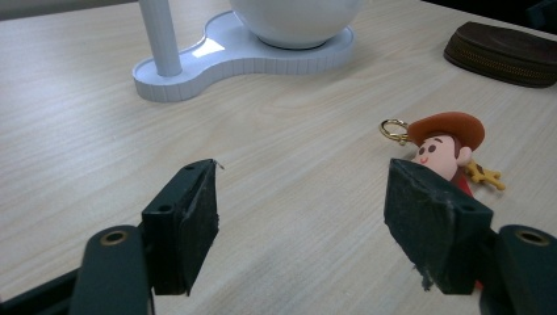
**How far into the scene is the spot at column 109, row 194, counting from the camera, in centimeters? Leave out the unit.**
15.8

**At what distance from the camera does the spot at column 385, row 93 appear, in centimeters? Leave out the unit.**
25.6

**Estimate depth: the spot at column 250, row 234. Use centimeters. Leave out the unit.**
14.5

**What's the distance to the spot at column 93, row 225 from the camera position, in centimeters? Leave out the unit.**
14.3

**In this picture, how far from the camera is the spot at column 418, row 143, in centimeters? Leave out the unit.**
18.2

